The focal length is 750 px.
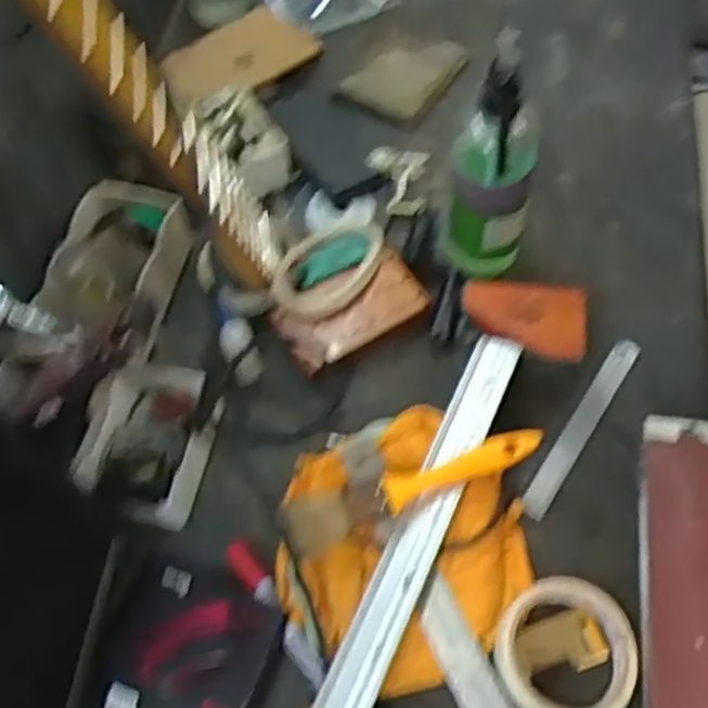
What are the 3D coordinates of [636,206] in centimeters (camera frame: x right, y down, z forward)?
(26.3, -13.7, 68.7)

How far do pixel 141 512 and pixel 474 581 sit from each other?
0.841 feet

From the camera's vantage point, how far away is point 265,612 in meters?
0.533

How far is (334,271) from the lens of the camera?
0.664 metres

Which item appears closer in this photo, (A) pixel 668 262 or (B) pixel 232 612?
(B) pixel 232 612

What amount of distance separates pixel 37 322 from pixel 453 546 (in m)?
0.373

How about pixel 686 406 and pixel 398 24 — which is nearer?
pixel 686 406

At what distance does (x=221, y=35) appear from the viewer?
2.693 feet

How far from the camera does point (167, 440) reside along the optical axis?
60.8cm

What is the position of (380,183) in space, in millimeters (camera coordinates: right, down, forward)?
(25, -165, 723)

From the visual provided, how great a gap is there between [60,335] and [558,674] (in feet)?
1.505

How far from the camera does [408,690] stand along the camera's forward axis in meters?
0.510

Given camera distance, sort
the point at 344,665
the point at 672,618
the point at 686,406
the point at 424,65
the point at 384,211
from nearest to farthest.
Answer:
the point at 344,665 → the point at 672,618 → the point at 686,406 → the point at 384,211 → the point at 424,65

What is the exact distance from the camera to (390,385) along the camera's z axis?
0.628 meters

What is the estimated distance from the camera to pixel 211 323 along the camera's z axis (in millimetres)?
664

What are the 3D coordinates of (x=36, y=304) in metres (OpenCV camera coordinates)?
(-0.256, -0.040, 0.610)

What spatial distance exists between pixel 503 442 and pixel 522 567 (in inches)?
3.68

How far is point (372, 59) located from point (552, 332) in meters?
0.423

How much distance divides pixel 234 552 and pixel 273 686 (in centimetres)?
10.3

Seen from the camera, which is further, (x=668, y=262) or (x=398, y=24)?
(x=398, y=24)

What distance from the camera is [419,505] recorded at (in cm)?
52.8

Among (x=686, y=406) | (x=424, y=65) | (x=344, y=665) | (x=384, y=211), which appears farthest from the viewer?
(x=424, y=65)

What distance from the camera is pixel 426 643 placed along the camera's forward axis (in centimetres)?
51.8
